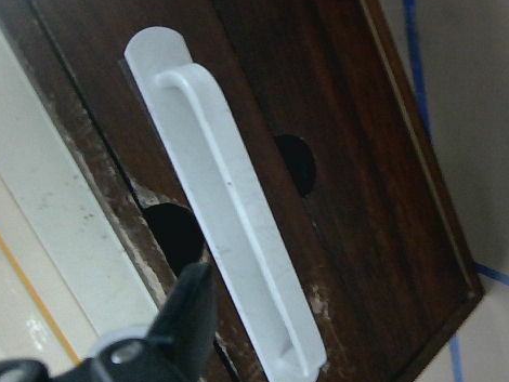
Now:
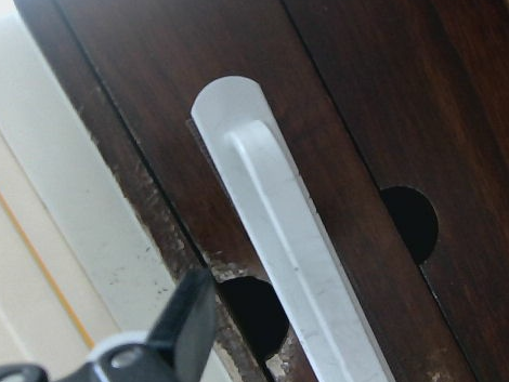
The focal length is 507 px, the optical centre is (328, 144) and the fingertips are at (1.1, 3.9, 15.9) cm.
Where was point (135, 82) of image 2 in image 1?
[71, 20]
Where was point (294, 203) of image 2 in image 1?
[229, 130]
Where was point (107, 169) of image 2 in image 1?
[39, 99]
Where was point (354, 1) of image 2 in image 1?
out of view
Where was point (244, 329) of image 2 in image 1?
[165, 249]
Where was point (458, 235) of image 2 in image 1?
[330, 176]
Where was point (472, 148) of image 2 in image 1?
[339, 109]
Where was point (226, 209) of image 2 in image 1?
[153, 142]
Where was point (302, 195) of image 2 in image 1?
[235, 124]
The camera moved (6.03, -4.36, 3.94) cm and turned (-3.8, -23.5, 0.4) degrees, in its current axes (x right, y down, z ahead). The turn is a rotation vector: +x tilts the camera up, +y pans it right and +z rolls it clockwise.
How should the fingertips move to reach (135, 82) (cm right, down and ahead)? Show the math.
Same point in image 1: (71, 20)
Lens distortion: small
With the camera's turn undone = (71, 20) rotated by (3.8, 23.5, -0.4) degrees = (295, 0)
Shift in x = 295 - 135 = 160 px
Pixels from centre = 295 - 328 = -33 px
Depth = (focal length · move right - pixels from centre · move ahead) / shift = (507 · 6.03 - (-33) · 3.94) / 160 = (3057.21 - (-130.02)) / 160 = 3187.23 / 160 = 19.9 cm
Right of the camera = (x - centre x) · depth / focal length = (135 - 328) · 19.9 / 507 = -7.6 cm
Down from the camera = (y - centre y) · depth / focal length = (82 - 144) · 19.9 / 507 = -2.4 cm
From the fingertips = (right, down, depth) - fingertips = (-7.6, -2.4, 19.9) - (1.1, 3.9, 15.9) = (-8.7, -6.3, 4.0) cm
Between the fingers? no
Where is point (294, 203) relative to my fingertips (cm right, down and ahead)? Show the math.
Same point in image 1: (229, 130)
Lens distortion: small
With the camera's turn undone = (229, 130) rotated by (3.8, 23.5, -0.4) degrees = (440, 96)
Shift in x = 440 - 294 = 146 px
Pixels from centre = 440 - 328 = 112 px
Depth = (focal length · move right - pixels from centre · move ahead) / shift = (507 · 6.03 - 112 · 3.94) / 146 = (3057.21 - 441.28) / 146 = 2615.93 / 146 = 17.9 cm
Right of the camera = (x - centre x) · depth / focal length = (294 - 328) · 17.9 / 507 = -1.2 cm
Down from the camera = (y - centre y) · depth / focal length = (203 - 144) · 17.9 / 507 = 2.1 cm
From the fingertips = (right, down, depth) - fingertips = (-1.2, 2.1, 17.9) - (1.1, 3.9, 15.9) = (-2.3, -1.8, 2.0) cm
Between the fingers? no
